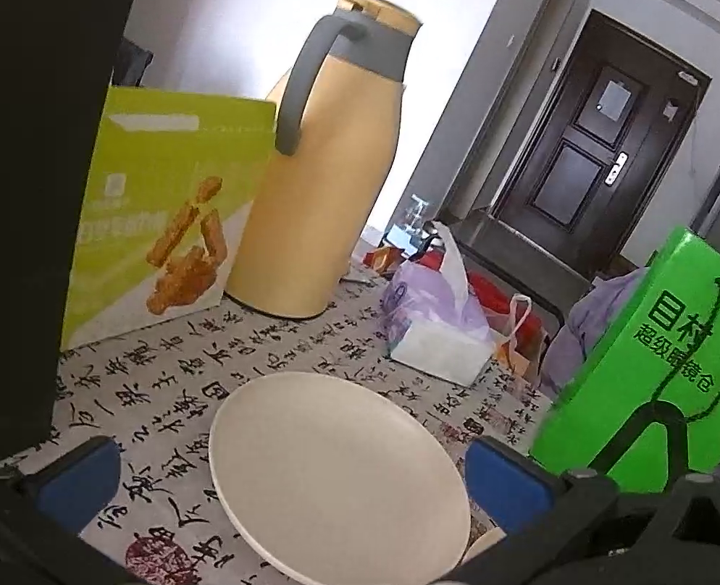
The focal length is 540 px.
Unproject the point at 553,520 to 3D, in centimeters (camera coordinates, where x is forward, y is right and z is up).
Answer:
(7.9, 3.2, -3.6)

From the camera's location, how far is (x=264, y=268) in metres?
0.521

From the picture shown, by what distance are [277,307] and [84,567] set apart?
0.488 metres

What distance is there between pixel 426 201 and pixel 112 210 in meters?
3.156

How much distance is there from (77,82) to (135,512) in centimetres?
24.9

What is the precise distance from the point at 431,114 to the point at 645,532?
292.4cm

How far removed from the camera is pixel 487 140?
4.146m

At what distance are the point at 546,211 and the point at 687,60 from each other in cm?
206.2

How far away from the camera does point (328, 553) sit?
335 millimetres

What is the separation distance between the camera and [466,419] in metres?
0.550

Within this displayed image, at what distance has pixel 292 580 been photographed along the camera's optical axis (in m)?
0.309

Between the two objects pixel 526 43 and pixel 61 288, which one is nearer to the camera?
pixel 61 288

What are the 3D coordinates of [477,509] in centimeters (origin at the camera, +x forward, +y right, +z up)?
(43.6, 10.6, -18.6)

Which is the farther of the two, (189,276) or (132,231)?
(189,276)

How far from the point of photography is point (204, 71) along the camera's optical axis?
3373 millimetres

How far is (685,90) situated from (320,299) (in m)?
4.938

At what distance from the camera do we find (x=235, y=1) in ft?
10.315

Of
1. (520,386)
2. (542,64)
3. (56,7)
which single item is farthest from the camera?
(542,64)

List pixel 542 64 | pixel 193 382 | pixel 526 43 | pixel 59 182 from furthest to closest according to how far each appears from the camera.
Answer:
pixel 542 64 > pixel 526 43 > pixel 193 382 > pixel 59 182

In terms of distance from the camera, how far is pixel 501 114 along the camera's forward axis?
4054mm

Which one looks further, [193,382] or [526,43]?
[526,43]

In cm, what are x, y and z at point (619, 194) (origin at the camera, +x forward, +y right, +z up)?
(454.0, 242.0, 90.3)

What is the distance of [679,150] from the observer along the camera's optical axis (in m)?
4.143
